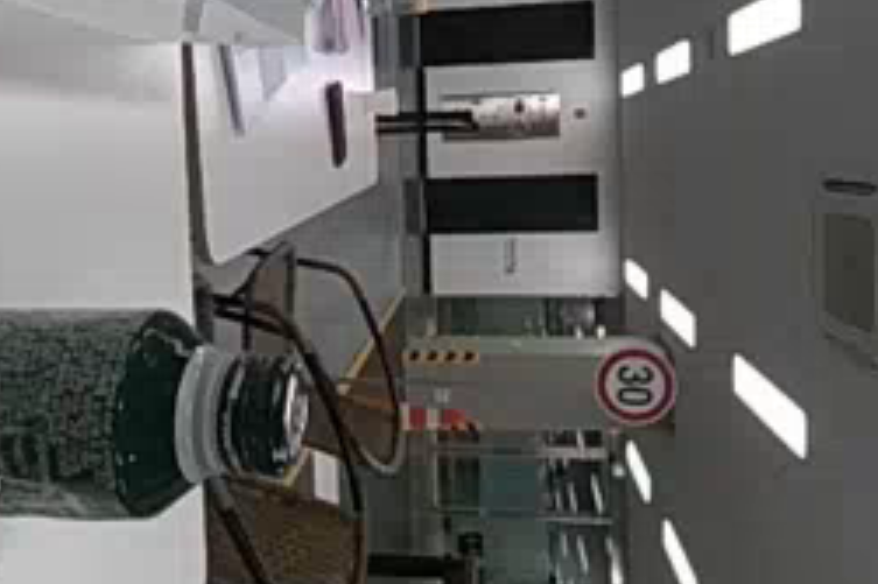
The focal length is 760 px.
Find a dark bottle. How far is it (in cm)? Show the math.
Pixel: (89, 400)
Opposite edges: (85, 312), (85, 519)
Apparent size = 519 − 312 = 207 px
Real size ≈ 6.3 cm
Depth = focal length × real size ÷ apparent size = 760 × 6.3 ÷ 207 = 23.1 cm
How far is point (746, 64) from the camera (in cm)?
489.0
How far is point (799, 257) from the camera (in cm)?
415.4
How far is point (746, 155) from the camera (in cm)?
491.9
